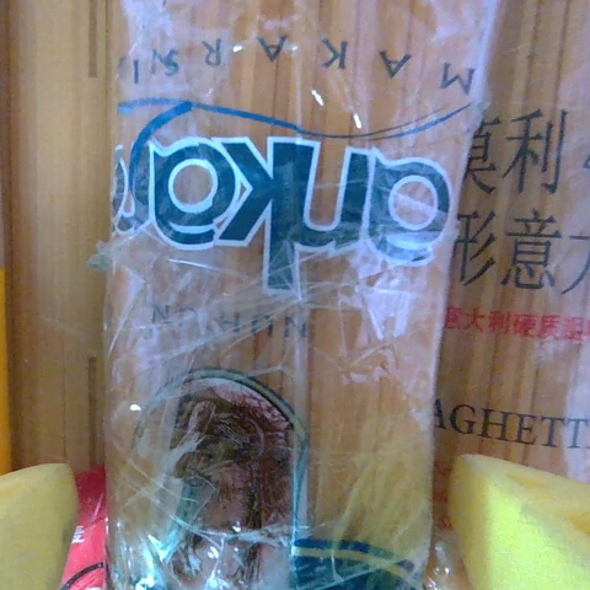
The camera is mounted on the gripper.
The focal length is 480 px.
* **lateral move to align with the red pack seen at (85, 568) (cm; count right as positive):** -4.0
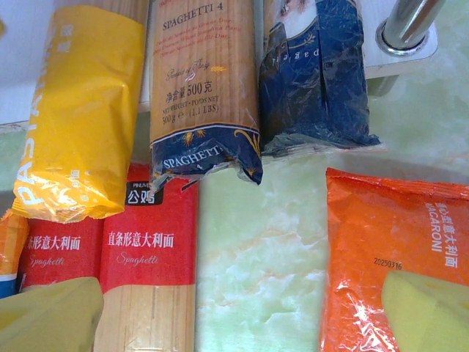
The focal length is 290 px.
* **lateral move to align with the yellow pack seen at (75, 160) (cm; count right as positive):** -10.7
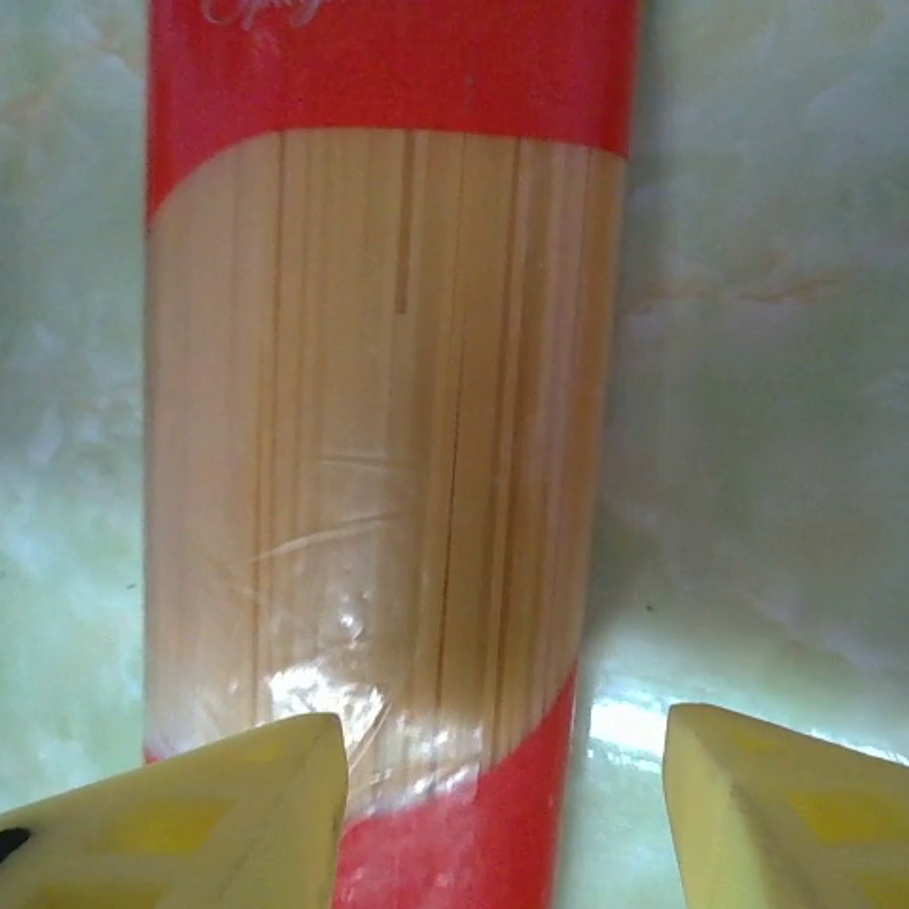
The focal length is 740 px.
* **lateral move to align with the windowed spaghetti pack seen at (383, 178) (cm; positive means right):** -1.8
